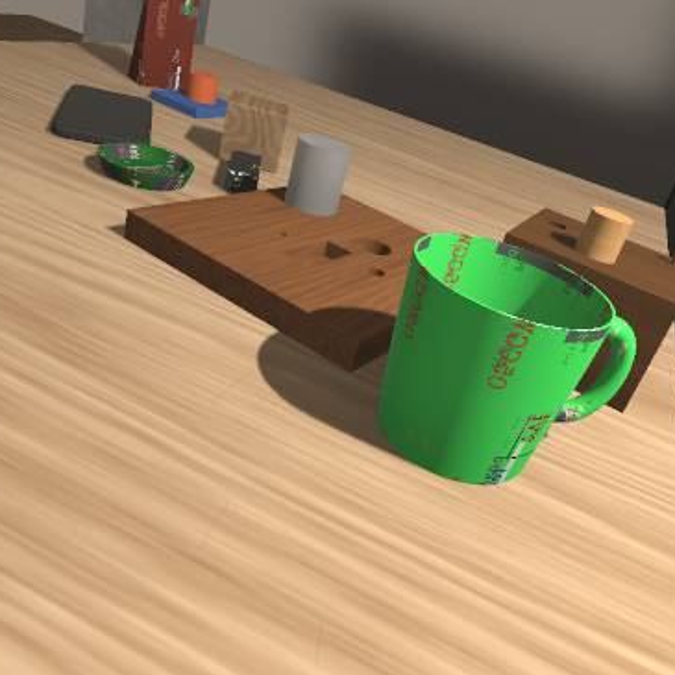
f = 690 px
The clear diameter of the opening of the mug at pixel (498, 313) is 8.0 centimetres.
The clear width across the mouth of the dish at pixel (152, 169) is 5.8 centimetres.
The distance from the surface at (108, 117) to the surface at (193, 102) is 13.6 centimetres.
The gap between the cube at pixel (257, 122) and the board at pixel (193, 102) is 7.7 centimetres.
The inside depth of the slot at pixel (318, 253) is 1.0 centimetres.
